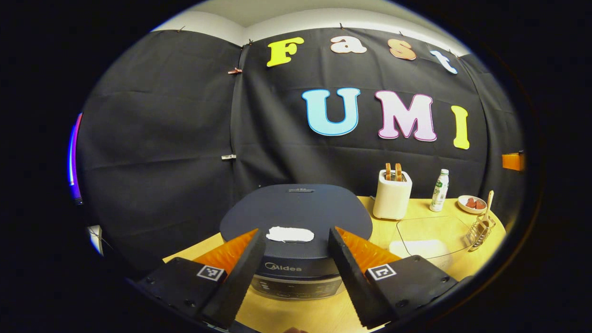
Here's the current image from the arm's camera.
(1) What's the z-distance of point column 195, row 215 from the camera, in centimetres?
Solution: 72.2 cm
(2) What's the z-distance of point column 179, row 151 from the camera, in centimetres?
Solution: 63.8 cm
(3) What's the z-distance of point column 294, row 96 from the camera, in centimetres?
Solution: 79.4 cm
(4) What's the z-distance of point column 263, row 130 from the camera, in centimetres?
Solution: 89.3 cm
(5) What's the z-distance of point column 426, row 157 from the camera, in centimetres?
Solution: 60.1 cm
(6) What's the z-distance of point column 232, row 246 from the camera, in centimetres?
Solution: 10.1 cm
